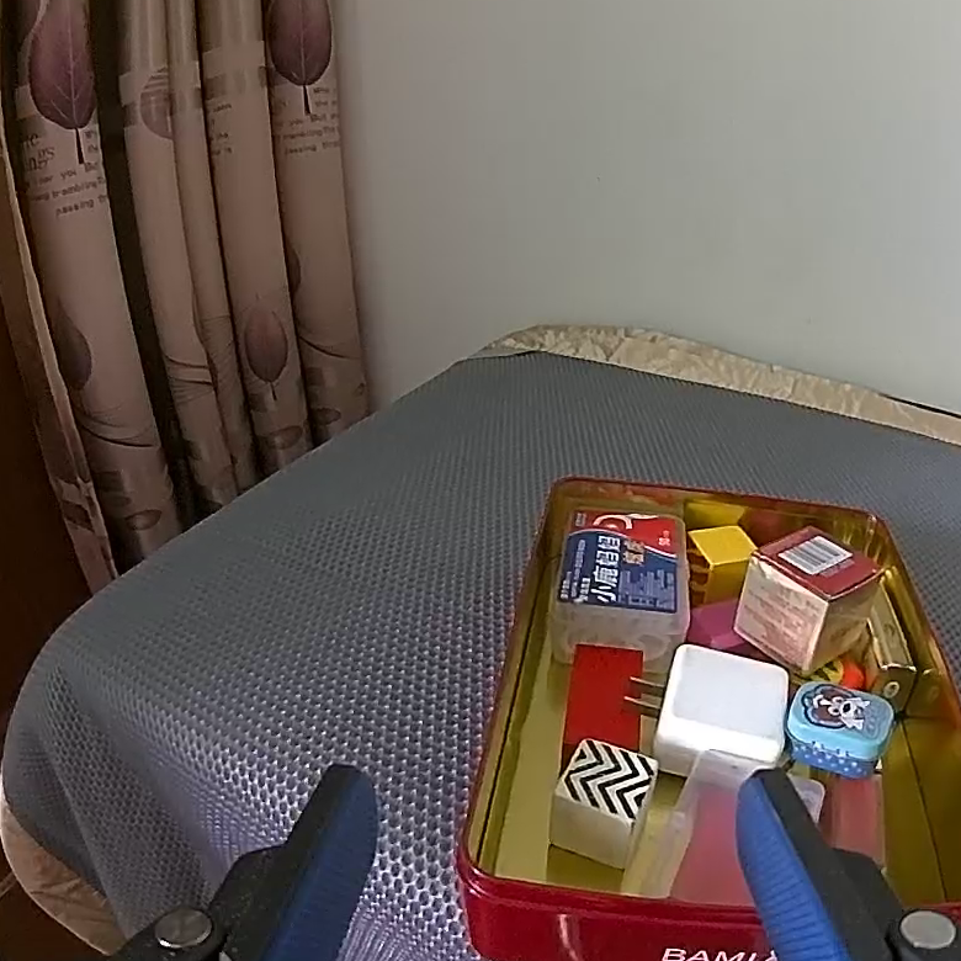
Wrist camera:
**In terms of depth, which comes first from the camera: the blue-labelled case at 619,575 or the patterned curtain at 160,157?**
the blue-labelled case

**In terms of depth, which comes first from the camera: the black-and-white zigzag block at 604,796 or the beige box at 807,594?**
the black-and-white zigzag block

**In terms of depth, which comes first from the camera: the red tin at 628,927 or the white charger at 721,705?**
the red tin

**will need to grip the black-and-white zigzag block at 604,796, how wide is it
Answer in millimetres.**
approximately 31 mm

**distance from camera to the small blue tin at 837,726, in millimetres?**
approximately 270 mm

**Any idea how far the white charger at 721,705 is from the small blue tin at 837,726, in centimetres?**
approximately 4.6 cm

